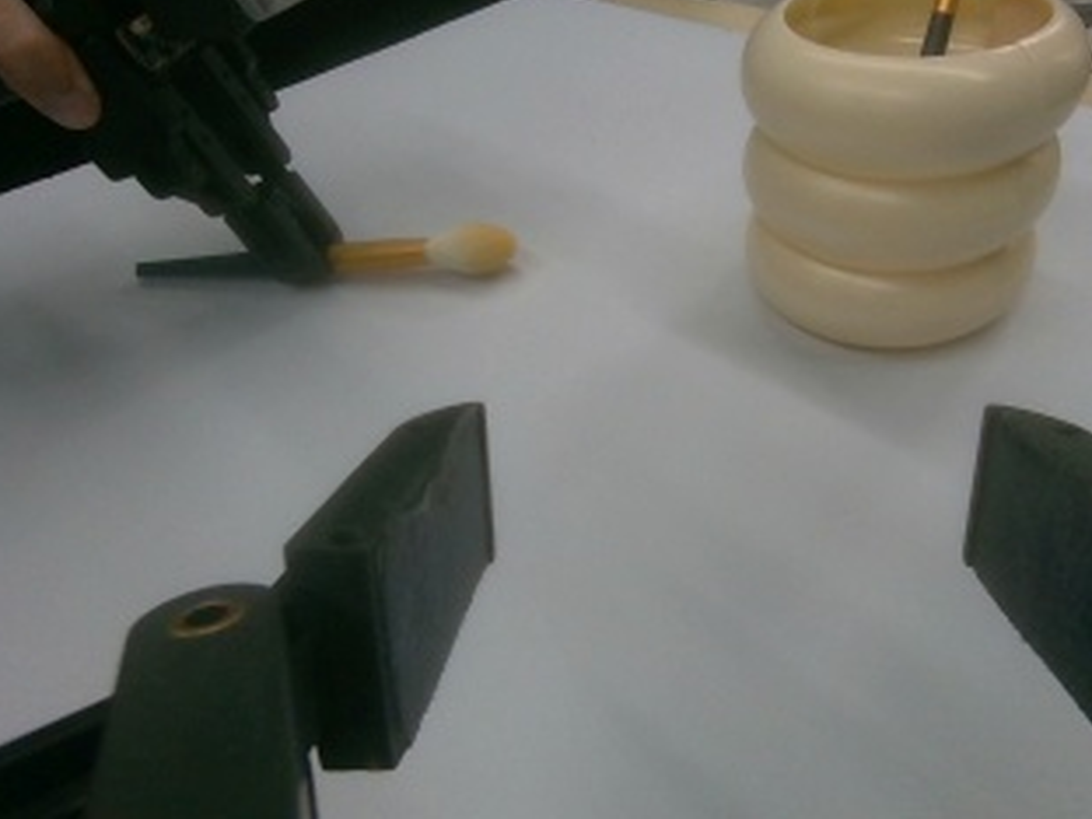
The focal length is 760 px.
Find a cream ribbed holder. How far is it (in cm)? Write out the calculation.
Location: (901, 155)
Endpoints: (747, 164), (1058, 164)
Apparent size = 1058 - 747 = 311 px
Real size: about 9.5 cm
Depth = focal length * real size / apparent size = 760 * 9.5 / 311 = 23.2 cm
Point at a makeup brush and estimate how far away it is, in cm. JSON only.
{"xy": [474, 250], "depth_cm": 31.2}
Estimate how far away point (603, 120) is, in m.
0.422
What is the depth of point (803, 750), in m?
0.175
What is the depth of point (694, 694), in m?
0.187
